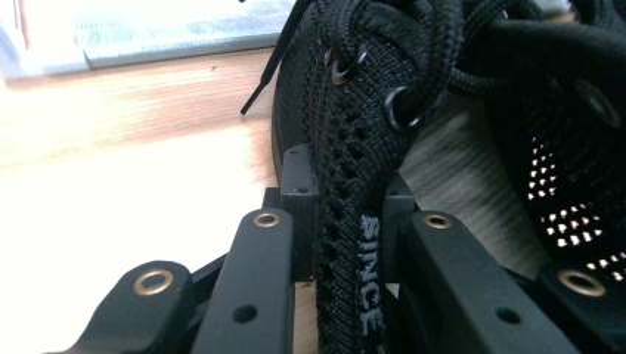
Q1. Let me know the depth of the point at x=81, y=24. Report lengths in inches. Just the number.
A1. 6.9

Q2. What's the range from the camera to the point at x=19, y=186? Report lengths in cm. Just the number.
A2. 12.9

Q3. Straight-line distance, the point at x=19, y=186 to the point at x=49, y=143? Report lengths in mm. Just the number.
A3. 22

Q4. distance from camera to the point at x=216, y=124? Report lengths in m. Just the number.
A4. 0.165

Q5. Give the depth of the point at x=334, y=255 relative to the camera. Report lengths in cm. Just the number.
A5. 7.7

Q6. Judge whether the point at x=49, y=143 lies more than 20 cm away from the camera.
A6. No.

